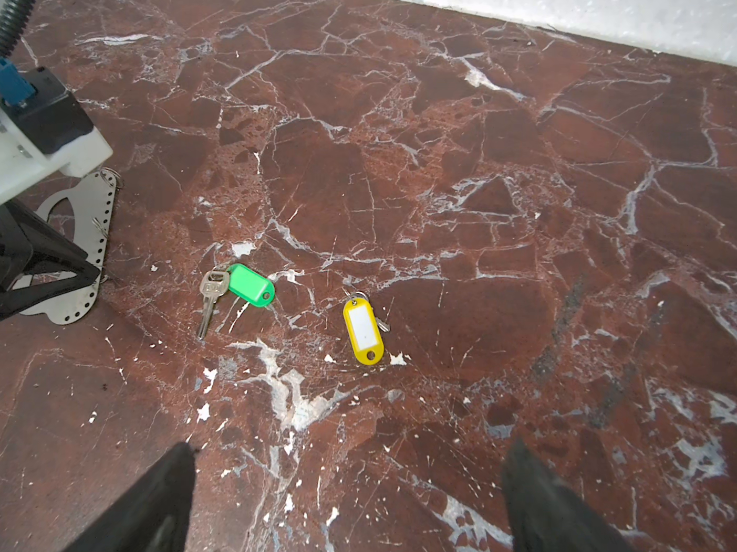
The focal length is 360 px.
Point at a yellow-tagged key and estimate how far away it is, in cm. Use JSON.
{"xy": [363, 328], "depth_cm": 26.6}
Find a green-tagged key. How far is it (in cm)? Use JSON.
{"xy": [211, 294], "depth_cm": 29.0}
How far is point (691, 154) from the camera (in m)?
0.314
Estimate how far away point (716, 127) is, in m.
0.325
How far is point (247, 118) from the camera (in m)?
0.381
